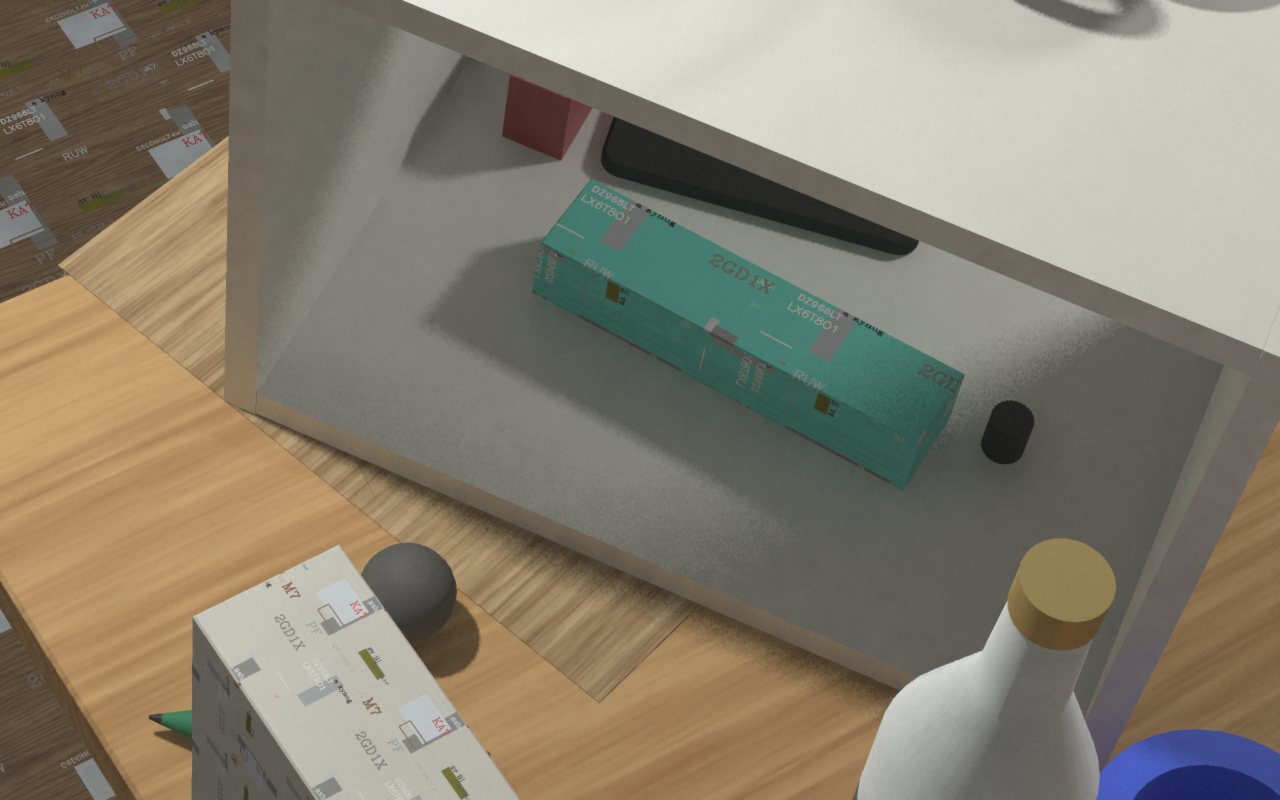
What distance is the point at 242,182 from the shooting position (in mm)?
1186

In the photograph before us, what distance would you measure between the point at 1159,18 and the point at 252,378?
1.347 ft

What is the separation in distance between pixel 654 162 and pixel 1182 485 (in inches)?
11.28

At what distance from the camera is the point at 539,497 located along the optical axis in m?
1.281

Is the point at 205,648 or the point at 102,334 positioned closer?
the point at 205,648

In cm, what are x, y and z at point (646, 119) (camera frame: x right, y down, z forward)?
(0.2, -9.6, 106.4)

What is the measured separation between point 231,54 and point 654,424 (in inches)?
10.78

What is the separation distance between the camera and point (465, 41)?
1.072 m

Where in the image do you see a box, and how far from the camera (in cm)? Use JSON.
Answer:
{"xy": [746, 333], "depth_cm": 129.8}

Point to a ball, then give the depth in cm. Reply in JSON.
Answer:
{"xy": [413, 588], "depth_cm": 122.3}

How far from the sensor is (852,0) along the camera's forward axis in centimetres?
109.5

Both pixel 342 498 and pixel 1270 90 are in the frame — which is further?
pixel 342 498

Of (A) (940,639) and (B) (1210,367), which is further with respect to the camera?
(B) (1210,367)

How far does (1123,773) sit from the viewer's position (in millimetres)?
1201

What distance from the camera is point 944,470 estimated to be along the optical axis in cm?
131.4

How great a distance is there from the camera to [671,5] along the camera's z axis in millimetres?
1083

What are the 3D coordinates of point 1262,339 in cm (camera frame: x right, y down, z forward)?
(20.7, -2.0, 102.8)

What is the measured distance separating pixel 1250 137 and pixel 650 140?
374 mm

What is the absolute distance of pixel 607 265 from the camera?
131.0 centimetres
